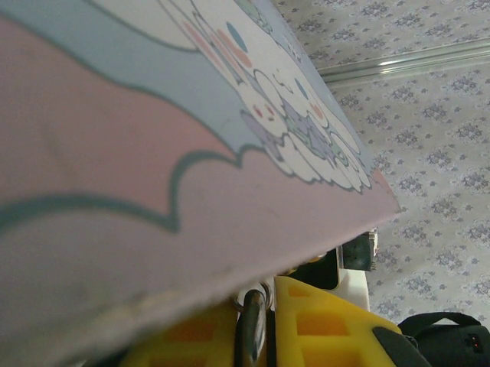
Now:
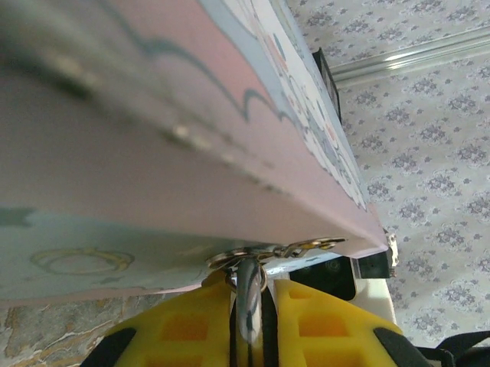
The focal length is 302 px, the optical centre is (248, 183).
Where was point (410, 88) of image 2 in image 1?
[390, 94]
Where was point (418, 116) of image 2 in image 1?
[395, 121]
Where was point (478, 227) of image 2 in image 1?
[439, 225]
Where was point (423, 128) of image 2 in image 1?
[398, 133]
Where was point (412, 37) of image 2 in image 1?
[394, 47]
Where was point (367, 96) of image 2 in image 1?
[351, 99]
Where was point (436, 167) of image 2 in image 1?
[407, 170]
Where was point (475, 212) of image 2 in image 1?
[437, 212]
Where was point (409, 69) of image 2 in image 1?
[390, 77]
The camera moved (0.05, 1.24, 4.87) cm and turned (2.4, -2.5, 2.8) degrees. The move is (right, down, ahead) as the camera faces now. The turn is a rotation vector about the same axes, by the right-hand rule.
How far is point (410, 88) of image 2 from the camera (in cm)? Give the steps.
Same point in image 1: (390, 94)
Lens distortion: small
With the camera's turn undone = (390, 94) rotated by (-2.4, 2.5, -2.8) degrees = (400, 99)
Shift in y = 99 - 88 = 11 px
Pixels from centre = 99 - 183 = -84 px
Depth = (focal length × move down - pixels from centre × move ahead) / shift = (302 × 1.24 - (-84) × 4.87) / 11 = (374.48 - (-409.08)) / 11 = 783.56 / 11 = 71.2 cm
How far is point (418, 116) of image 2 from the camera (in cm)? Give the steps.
Same point in image 1: (395, 121)
Lens distortion: small
With the camera's turn undone = (395, 121) rotated by (-2.4, 2.5, -2.8) degrees = (407, 125)
Shift in x = 407 - 418 = -11 px
Pixels from centre = 407 - 248 = 159 px
Depth = (focal length × move right - pixels from centre × move ahead) / shift = (302 × 0.05 - 159 × 4.87) / (-11) = (15.1 - 774.33) / (-11) = -759.23 / (-11) = 69.0 cm
